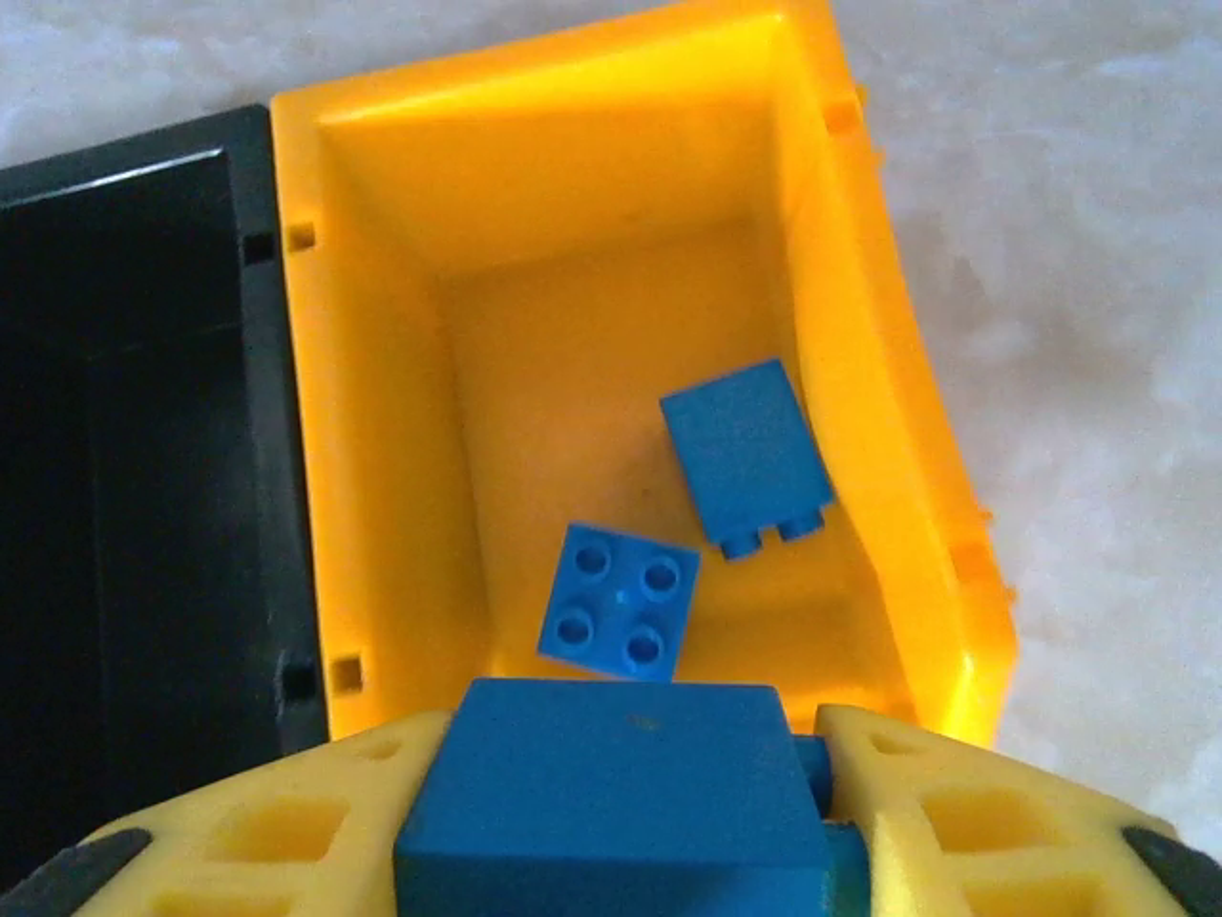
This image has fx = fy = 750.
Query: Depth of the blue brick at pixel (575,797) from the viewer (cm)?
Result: It's roughly 6.7 cm from the lens.
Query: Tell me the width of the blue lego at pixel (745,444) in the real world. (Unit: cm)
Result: Just about 3.2 cm.
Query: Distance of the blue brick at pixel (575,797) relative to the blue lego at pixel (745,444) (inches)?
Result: Looks like 4.9 in.
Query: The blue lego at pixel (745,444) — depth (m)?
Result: Looks like 0.181 m.
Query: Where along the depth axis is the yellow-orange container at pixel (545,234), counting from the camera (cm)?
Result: About 21.7 cm.
